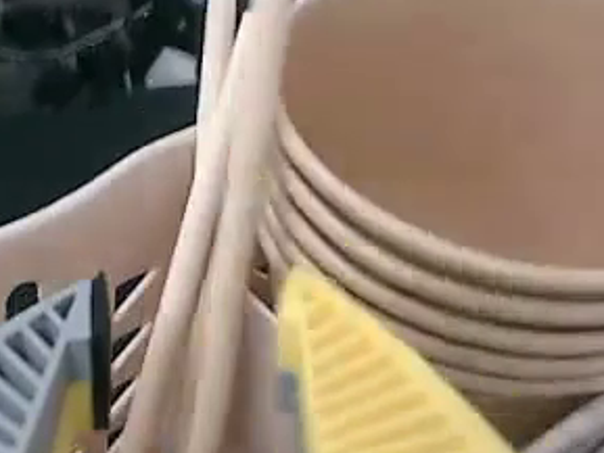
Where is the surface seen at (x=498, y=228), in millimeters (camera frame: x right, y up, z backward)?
(39, 0, -199)

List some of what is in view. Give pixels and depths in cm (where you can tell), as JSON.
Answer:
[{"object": "held chopsticks", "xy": [241, 124]}, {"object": "paper cups", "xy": [510, 124], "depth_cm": 19.0}]

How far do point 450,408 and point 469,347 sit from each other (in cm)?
3.9

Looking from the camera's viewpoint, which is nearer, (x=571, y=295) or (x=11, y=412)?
(x=11, y=412)

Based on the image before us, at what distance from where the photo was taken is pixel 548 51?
0.180 meters

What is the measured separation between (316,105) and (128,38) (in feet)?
3.771

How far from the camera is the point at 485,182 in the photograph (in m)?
0.197

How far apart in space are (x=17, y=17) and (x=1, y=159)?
1033mm

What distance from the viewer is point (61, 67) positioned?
1271 mm

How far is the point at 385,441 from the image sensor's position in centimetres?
10.1

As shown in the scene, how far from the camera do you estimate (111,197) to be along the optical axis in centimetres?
16.8

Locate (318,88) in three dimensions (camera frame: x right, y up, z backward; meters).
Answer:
(0.003, 0.025, -0.174)

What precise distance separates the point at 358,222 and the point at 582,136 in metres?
0.065

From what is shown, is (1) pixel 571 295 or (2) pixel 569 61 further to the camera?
(2) pixel 569 61

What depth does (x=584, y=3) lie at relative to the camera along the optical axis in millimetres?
173

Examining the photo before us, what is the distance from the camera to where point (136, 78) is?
123.4 centimetres

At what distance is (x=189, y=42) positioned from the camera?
3.993 feet
